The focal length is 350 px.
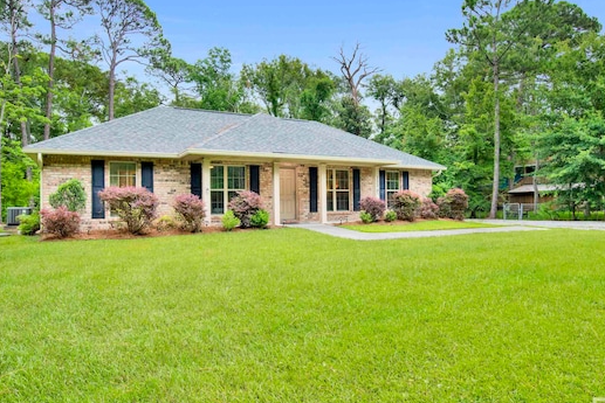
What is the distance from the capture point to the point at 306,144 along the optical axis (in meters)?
14.1

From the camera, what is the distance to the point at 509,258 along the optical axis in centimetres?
605

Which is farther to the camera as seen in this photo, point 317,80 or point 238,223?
point 317,80

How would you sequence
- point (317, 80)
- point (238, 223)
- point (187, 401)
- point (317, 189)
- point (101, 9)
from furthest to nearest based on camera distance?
point (317, 80) → point (101, 9) → point (317, 189) → point (238, 223) → point (187, 401)

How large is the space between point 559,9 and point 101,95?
32686mm

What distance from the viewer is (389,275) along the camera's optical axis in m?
5.17

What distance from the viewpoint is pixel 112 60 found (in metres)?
23.7

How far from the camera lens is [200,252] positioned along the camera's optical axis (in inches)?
284

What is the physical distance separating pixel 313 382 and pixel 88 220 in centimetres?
1116

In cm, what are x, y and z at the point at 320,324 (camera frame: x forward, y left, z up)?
(343, -17, -119)

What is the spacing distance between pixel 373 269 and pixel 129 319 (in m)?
3.47

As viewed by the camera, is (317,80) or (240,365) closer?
(240,365)

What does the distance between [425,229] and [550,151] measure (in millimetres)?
10637

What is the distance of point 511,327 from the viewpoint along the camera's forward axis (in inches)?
127

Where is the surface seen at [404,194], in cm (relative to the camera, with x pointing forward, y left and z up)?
(1391, -397, 27)

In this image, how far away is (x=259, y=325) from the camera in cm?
341

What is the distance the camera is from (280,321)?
347 cm

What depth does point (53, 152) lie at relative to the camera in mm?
10314

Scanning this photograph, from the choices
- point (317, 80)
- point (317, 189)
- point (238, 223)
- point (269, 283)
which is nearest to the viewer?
point (269, 283)

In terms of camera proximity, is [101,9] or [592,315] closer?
[592,315]

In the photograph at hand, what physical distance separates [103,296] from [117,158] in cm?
836

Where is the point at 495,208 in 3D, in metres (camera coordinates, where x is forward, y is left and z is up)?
(20.12, -10.85, -0.39)

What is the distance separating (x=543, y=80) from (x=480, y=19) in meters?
9.37
